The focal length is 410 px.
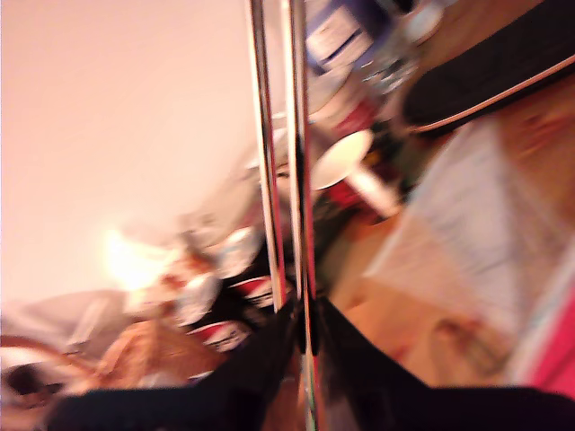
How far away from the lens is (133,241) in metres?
0.594

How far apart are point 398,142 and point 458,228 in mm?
206

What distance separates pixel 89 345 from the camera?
0.528 m

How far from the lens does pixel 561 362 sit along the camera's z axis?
0.776ft

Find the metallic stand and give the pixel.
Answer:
(295, 136)

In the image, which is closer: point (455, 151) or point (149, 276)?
point (455, 151)

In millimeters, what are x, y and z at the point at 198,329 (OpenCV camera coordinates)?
(-99, 112, 421)

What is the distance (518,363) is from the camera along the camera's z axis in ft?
0.838

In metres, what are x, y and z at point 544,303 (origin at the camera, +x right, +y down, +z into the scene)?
(0.164, 0.054, 0.266)

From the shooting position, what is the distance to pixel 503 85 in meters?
0.399

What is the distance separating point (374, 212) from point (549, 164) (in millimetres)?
173

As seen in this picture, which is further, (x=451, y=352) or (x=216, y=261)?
(x=216, y=261)

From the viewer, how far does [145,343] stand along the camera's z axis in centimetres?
42.5

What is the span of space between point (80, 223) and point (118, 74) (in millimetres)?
224

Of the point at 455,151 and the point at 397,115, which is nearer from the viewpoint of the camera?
the point at 455,151

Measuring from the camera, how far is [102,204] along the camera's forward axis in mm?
610

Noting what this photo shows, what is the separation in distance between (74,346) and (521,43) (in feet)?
2.027

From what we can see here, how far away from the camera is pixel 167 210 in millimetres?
652
